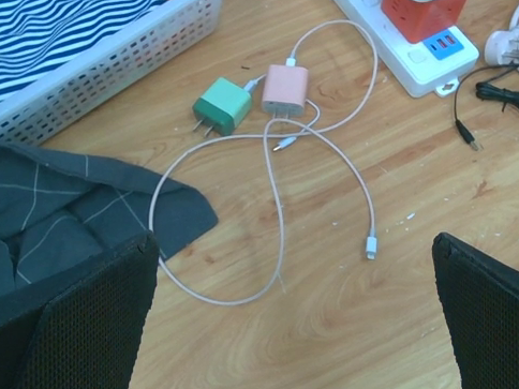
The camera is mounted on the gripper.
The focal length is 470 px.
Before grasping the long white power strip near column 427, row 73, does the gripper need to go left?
No
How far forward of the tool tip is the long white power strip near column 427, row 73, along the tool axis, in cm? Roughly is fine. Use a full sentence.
Looking down the gripper's axis, the fingertips are behind the long white power strip near column 427, row 73 by 29 cm.
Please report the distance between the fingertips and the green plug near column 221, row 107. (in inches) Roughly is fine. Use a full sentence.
Measured at the fingertips, my distance to the green plug near column 221, row 107 is 12 in.
